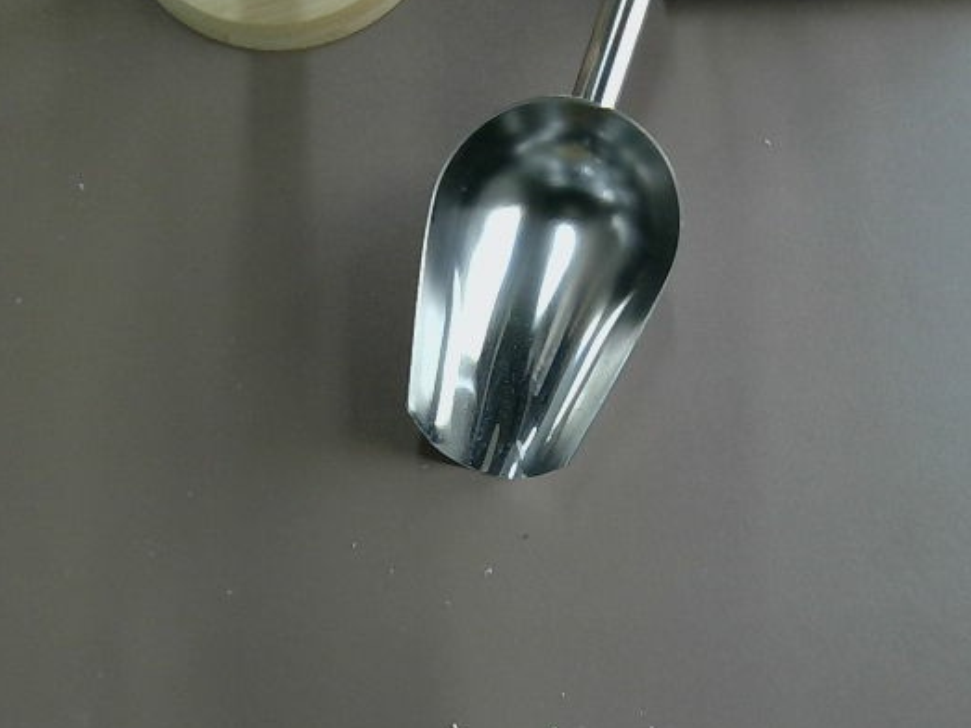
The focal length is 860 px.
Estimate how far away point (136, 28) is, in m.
0.389
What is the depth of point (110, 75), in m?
0.386
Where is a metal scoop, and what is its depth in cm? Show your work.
Pixel: (556, 212)
Endpoints: (431, 207), (676, 242)
Span in the image = sqrt((676 - 431)^2 + (242 - 207)^2) = 247 px
Physical span ≈ 9.5 cm
Distance from the camera = focal length * physical span / span in the image = 860 * 9.5 / 247 = 33.1 cm
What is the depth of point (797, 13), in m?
0.382
